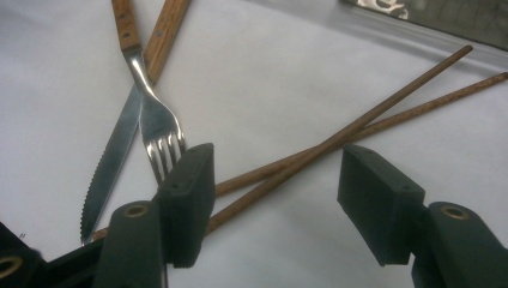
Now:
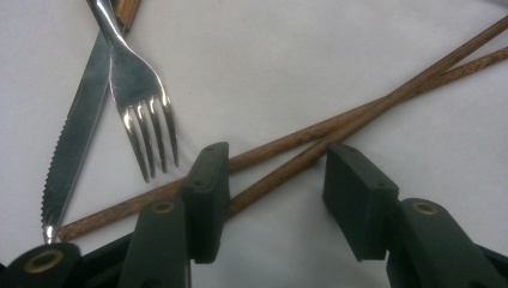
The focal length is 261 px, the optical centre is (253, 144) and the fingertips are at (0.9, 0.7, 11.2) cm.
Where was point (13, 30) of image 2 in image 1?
[70, 84]
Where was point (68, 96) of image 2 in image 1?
[108, 133]
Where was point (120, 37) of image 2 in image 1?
[149, 89]
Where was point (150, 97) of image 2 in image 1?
[169, 134]
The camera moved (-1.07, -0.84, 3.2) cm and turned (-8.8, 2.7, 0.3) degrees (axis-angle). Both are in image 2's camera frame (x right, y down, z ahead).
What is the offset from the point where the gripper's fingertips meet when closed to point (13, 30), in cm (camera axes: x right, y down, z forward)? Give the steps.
In image 1: (70, 84)
Lens distortion: small
Corrected for the turn = (70, 84) rotated by (8.8, -2.7, -0.3) degrees = (41, 38)
Shift in x = 41 - 13 = 28 px
Pixels from centre = 41 - 253 = -212 px
Depth = (focal length * move right - pixels from centre * move ahead) / shift = (261 * (-1.07) - (-212) * 3.2) / 28 = (-279.27 - (-678.4)) / 28 = 399.13 / 28 = 14.3 cm
Right of the camera = (x - centre x) * depth / focal length = (13 - 253) * 14.3 / 261 = -13.1 cm
Down from the camera = (y - centre y) * depth / focal length = (30 - 144) * 14.3 / 261 = -6.2 cm
From the fingertips = (right, down, depth) - fingertips = (-13.1, -6.2, 14.3) - (0.9, 0.7, 11.2) = (-14.0, -6.9, 3.1) cm
Between the fingers? no
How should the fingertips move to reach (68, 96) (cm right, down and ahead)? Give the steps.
In image 1: (108, 133)
Lens distortion: small
Corrected for the turn = (108, 133) rotated by (8.8, -2.7, -0.3) degrees = (88, 92)
Shift in x = 88 - 68 = 20 px
Pixels from centre = 88 - 253 = -165 px
Depth = (focal length * move right - pixels from centre * move ahead) / shift = (261 * (-1.07) - (-165) * 3.2) / 20 = (-279.27 - (-528)) / 20 = 248.73 / 20 = 12.4 cm
Right of the camera = (x - centre x) * depth / focal length = (68 - 253) * 12.4 / 261 = -8.8 cm
Down from the camera = (y - centre y) * depth / focal length = (96 - 144) * 12.4 / 261 = -2.3 cm
From the fingertips = (right, down, depth) - fingertips = (-8.8, -2.3, 12.4) - (0.9, 0.7, 11.2) = (-9.7, -3.0, 1.2) cm
Between the fingers? no
